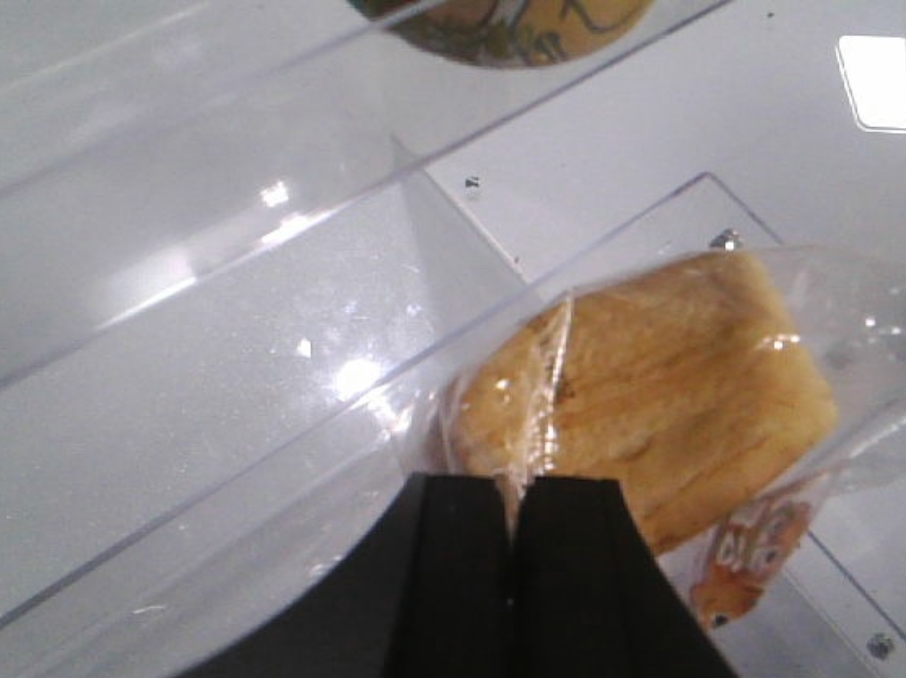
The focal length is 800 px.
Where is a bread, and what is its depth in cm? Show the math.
Pixel: (670, 382)
Edge pixels: (575, 298), (702, 531)
Size in the image = √((702 − 575)² + (531 − 298)²) = 265 px
Real size ≈ 5.0 cm
Distance = focal length × real size ÷ size in the image = 800 × 5.0 ÷ 265 = 15.1 cm
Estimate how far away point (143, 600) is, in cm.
27.5
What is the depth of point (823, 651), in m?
0.29
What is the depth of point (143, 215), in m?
0.34
